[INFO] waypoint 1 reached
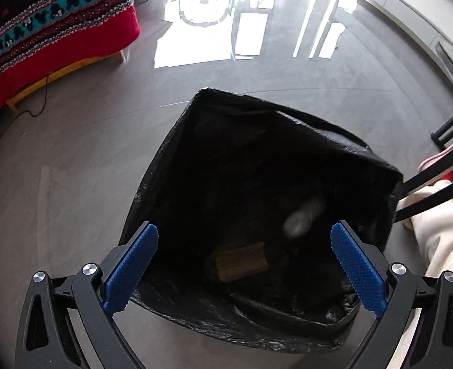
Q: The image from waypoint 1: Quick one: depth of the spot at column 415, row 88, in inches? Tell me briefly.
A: Depth: 30 inches.
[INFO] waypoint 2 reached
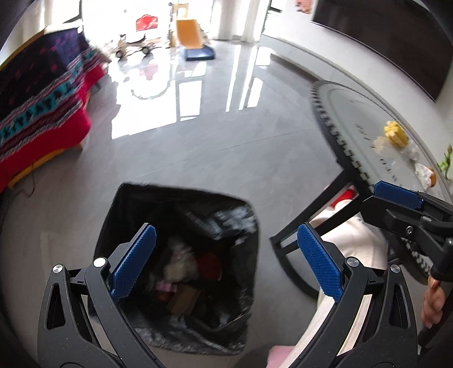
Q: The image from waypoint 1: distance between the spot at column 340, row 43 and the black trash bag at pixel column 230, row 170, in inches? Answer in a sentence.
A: That's roughly 40 inches.
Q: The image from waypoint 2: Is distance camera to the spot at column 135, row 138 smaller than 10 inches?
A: No
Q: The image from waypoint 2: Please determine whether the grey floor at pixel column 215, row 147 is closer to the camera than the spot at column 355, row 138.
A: No
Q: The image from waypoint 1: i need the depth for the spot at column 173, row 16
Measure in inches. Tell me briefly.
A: Approximately 33 inches.
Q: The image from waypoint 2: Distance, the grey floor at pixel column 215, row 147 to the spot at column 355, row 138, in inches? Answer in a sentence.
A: That's roughly 24 inches.
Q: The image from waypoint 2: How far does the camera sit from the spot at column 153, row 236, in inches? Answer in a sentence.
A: It's about 4 inches away.
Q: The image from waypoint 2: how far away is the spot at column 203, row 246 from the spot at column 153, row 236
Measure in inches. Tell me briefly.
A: Close to 15 inches.
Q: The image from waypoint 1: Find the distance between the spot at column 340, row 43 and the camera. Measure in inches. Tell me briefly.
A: About 33 inches from the camera.
